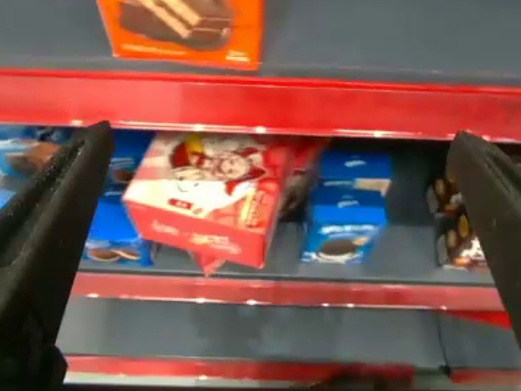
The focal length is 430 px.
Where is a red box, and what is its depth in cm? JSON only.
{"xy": [203, 192], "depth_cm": 44.7}
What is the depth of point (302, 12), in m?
0.327
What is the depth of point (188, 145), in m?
0.482
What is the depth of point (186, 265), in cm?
63.1
